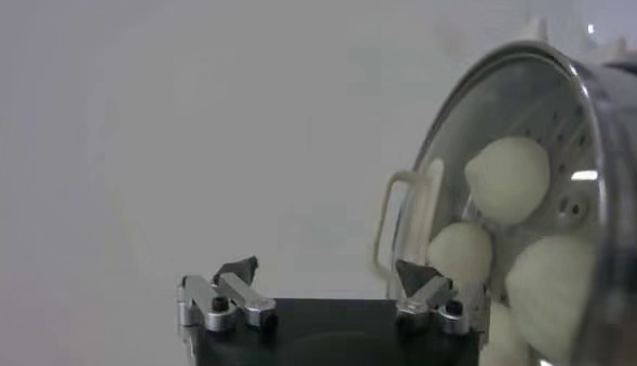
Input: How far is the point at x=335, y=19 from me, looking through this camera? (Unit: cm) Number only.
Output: 63.3
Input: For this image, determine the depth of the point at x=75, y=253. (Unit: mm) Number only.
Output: 599
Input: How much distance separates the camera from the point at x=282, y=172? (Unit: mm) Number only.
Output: 616
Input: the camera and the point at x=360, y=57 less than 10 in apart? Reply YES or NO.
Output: NO
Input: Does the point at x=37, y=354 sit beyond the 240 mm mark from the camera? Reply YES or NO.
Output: YES
